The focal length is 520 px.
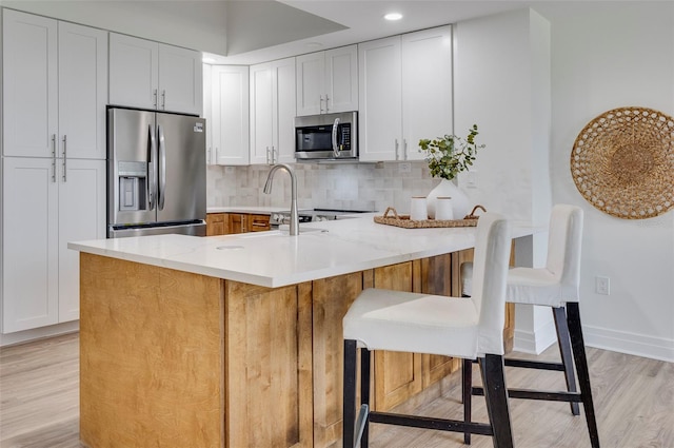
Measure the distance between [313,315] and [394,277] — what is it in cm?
54

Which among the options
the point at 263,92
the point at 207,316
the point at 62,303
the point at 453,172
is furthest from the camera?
the point at 263,92

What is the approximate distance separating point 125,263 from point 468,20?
2869 millimetres

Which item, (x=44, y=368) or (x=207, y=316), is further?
(x=44, y=368)

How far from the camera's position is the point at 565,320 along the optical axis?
2330 millimetres

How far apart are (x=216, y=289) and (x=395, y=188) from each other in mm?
3205

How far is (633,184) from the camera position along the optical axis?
342cm

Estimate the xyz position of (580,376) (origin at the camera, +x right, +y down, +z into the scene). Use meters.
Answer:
(1.01, 0.63, 2.17)

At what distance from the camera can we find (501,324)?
1541 millimetres

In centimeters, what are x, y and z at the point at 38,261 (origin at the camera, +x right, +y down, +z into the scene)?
(-209, 26, 365)

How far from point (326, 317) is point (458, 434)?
0.91 m

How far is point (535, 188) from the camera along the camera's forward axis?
3484 mm

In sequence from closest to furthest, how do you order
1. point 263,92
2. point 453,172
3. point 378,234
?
1. point 378,234
2. point 453,172
3. point 263,92

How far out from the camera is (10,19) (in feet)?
11.3

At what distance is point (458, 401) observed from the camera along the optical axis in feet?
8.87

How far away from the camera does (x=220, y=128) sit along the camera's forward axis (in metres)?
5.31

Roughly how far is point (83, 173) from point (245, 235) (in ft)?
6.35

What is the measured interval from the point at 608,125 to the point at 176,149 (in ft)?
10.7

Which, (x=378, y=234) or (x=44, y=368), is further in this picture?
(x=44, y=368)

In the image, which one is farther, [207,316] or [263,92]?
[263,92]

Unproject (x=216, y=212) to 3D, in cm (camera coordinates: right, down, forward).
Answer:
(-117, -11, 505)

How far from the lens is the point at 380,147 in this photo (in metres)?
4.29

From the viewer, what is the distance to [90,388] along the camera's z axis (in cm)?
216
